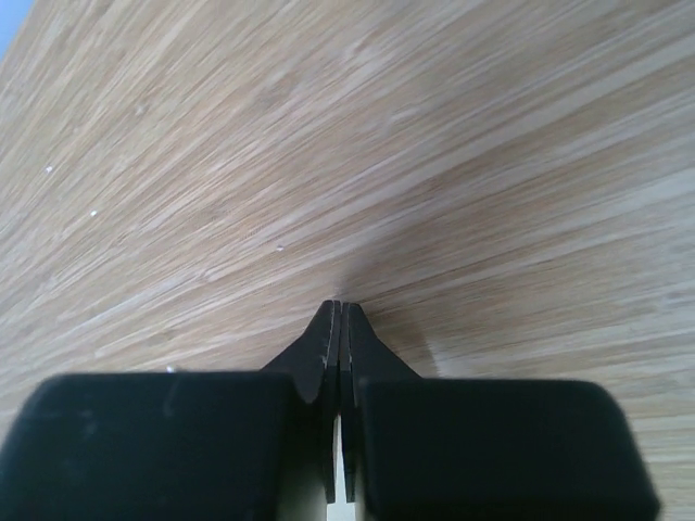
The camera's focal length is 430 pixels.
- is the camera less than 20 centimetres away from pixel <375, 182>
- yes
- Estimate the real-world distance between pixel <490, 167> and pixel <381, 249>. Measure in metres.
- 0.043 metres
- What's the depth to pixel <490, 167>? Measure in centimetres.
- 11.6 centimetres
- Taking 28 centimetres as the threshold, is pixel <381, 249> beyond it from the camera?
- no
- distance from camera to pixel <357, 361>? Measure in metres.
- 0.090 metres
